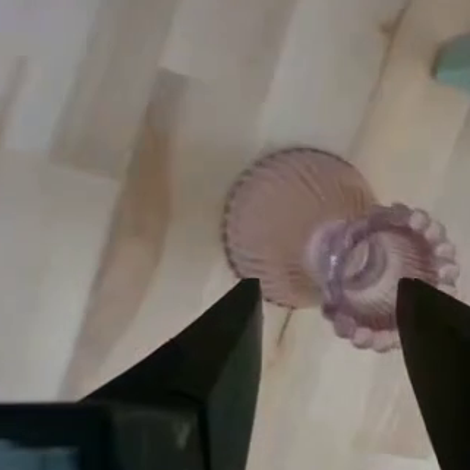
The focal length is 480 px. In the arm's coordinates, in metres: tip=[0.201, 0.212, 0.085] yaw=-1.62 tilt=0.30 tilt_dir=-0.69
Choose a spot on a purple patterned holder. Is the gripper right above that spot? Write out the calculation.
Purple patterned holder: pixel (292, 208)
Going straight down, the gripper lands at: (277, 242)
Error right in the picture ≈ 0.006 m
Error up in the picture ≈ 0.014 m
Picture right, in the arm's axes = (cos(yaw), sin(yaw)) = (cos(-1.62), sin(-1.62)) = (-0.049, -0.999)
Picture up, in the arm's axes = (-sin(yaw), cos(yaw)) = (0.999, -0.049)
Move = error right · picture right + error up · picture up = 0.006 · (-0.049, -0.999) + 0.014 · (0.999, -0.049) = (0.014, -0.007) m
Goal = tip + move = (0.201, 0.212) + (0.014, -0.007) = (0.215, 0.205) m
Length of the move = √(0.014² + (-0.007)²) = 0.016 m
Lined up (within 0.02 m)? 0.016 < 0.02, so yes
